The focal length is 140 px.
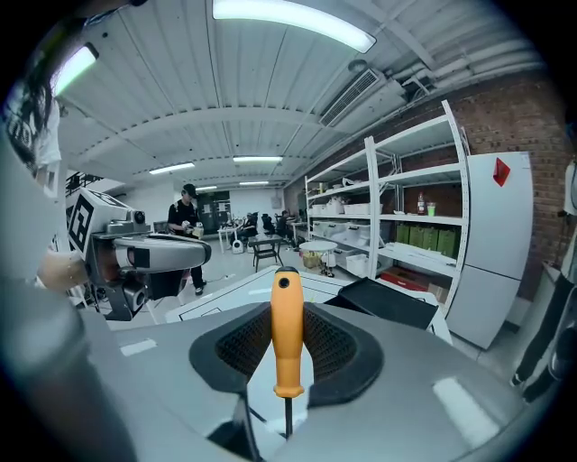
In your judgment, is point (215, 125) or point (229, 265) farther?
point (229, 265)

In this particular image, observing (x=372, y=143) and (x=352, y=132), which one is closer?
(x=372, y=143)

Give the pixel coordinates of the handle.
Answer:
(287, 329)

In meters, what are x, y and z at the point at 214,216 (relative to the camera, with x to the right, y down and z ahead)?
(-3.260, -0.738, 5.497)

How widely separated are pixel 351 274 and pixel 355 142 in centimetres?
263.0

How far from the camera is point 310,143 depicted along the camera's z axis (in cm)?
321.0

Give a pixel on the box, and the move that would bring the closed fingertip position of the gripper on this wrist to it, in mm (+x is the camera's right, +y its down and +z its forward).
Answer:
[388,302], offset (276, 136, 191)

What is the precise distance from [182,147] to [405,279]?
4.783 meters

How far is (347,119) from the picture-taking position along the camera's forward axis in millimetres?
1724

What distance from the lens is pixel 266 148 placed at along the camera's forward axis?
330.6cm

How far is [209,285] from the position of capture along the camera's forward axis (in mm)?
2091

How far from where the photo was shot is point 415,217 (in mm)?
1021

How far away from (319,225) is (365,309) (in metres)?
2.403

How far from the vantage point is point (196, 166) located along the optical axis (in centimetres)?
358.9

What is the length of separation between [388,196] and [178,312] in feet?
8.647

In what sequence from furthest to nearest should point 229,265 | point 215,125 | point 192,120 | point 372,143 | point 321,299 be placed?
point 229,265 → point 215,125 → point 192,120 → point 372,143 → point 321,299

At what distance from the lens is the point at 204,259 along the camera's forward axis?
139 millimetres

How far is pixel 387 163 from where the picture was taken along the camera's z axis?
1759 mm

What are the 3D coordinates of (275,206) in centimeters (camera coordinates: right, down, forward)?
(-57.4, -115.4, 578.0)
